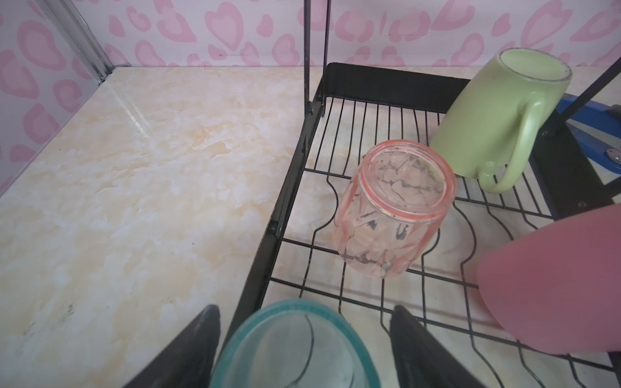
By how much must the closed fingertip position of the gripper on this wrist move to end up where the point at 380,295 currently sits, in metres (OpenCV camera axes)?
(0.076, 0.041, 0.115)

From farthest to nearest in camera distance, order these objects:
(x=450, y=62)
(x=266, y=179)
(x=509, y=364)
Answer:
(x=450, y=62) → (x=266, y=179) → (x=509, y=364)

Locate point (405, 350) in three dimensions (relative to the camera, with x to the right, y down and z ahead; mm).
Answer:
(38, 53, 78)

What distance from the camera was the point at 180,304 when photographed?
0.695 feet

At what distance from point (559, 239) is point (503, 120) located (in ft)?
0.363

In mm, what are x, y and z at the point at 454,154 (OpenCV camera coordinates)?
(176, -42, 249)

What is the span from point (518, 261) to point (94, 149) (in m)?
0.514

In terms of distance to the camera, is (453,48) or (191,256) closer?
(191,256)

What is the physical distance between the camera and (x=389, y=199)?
5.53 inches

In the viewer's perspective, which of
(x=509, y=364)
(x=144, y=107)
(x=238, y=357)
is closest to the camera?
(x=238, y=357)

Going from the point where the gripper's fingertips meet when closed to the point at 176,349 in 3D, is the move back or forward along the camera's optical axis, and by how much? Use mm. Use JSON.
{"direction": "back", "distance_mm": 25}

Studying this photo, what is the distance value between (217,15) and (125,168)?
12.51 inches

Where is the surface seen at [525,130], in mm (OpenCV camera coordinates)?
(194, -51, 187)

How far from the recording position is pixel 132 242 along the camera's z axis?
24.7 centimetres

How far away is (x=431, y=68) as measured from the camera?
0.436 m

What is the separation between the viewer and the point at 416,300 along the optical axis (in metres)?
0.203

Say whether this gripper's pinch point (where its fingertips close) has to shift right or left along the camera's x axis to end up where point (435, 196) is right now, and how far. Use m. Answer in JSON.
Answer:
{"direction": "right", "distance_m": 0.087}

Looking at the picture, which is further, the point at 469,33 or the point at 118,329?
the point at 469,33

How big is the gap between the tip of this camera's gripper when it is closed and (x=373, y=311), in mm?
139

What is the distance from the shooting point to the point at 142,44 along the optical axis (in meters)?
0.456

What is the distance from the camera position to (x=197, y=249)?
241 millimetres

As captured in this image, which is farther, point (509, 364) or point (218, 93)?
point (218, 93)

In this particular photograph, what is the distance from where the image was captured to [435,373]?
6.2cm

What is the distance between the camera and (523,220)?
23.3 centimetres

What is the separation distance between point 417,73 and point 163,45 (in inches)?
19.56

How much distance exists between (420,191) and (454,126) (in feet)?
0.491

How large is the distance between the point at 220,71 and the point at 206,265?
14.72 inches
